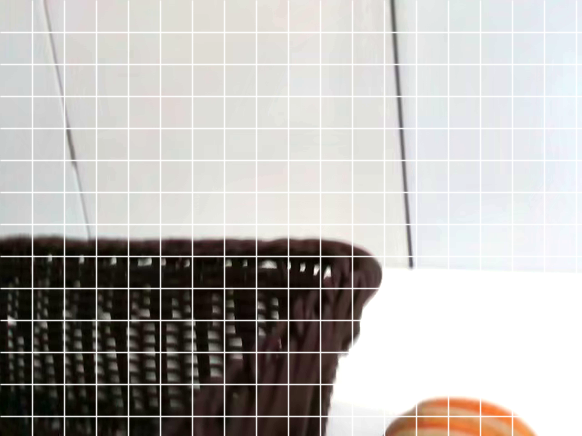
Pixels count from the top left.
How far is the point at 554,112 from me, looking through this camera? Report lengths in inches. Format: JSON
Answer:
{"answer_in": 19.6}
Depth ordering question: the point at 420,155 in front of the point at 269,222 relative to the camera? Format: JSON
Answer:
{"answer": true}
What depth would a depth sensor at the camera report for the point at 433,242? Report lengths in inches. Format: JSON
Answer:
{"answer_in": 22.9}
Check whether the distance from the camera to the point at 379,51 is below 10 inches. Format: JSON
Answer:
{"answer": false}
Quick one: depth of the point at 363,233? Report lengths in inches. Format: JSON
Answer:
{"answer_in": 23.7}
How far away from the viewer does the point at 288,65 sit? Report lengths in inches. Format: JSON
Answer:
{"answer_in": 22.5}
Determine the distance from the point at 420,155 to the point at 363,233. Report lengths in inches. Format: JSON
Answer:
{"answer_in": 4.2}
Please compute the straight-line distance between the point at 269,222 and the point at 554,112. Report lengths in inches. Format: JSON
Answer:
{"answer_in": 12.3}
